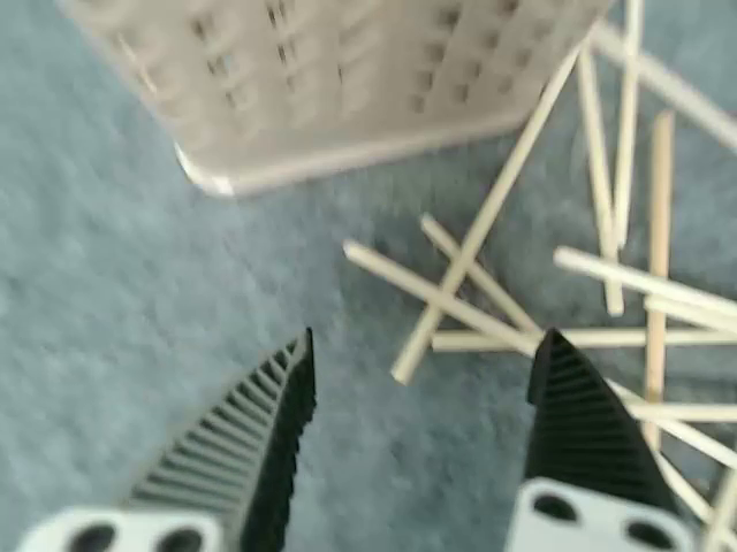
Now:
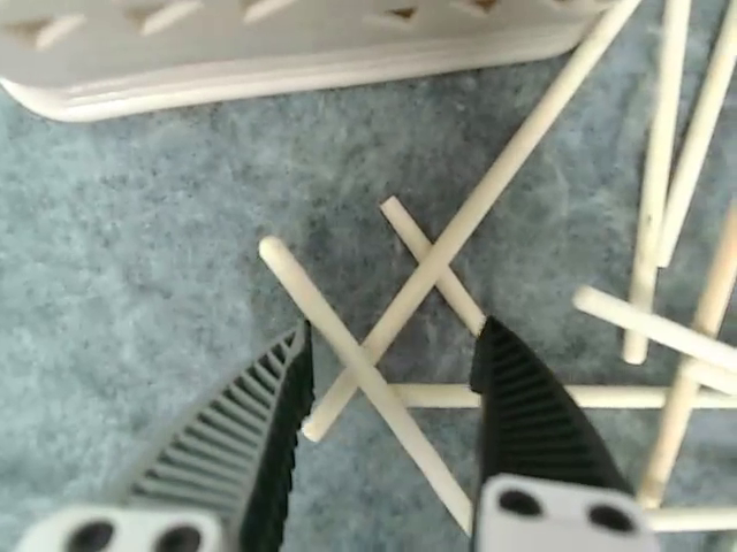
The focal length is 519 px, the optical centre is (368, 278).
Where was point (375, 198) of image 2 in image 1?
[416, 222]
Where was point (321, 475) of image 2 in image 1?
[401, 415]
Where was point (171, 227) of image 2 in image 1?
[287, 250]
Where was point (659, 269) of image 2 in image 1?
[621, 250]
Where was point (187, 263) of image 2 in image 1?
[298, 272]
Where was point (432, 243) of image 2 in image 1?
[459, 245]
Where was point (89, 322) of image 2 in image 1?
[237, 316]
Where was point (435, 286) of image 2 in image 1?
[467, 275]
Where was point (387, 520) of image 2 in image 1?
[453, 448]
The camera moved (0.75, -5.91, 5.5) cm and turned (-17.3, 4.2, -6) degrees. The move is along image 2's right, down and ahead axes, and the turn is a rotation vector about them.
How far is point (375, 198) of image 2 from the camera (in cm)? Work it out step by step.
In image 1: (416, 222)
Lens distortion: small
Corrected for the turn = (416, 222) rotated by (17.3, -4.2, 6) degrees = (395, 58)
Parallax in y = 58 - 198 = -140 px
Pixels from centre = 58 - 278 = -220 px
Depth = (focal length × move down - pixels from centre × move ahead) / parallax = (519 × (-5.91) - (-220) × 5.5) / (-140) = (-3067.29 - (-1210)) / (-140) = -1857.29 / (-140) = 13.3 cm
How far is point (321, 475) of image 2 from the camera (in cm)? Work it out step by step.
In image 1: (401, 415)
Lens distortion: small
Corrected for the turn = (401, 415) rotated by (17.3, -4.2, 6) degrees = (356, 256)
Parallax in y = 256 - 475 = -219 px
Pixels from centre = 256 - 278 = -22 px
Depth = (focal length × move down - pixels from centre × move ahead) / parallax = (519 × (-5.91) - (-22) × 5.5) / (-219) = (-3067.29 - (-121)) / (-219) = -2946.29 / (-219) = 13.5 cm
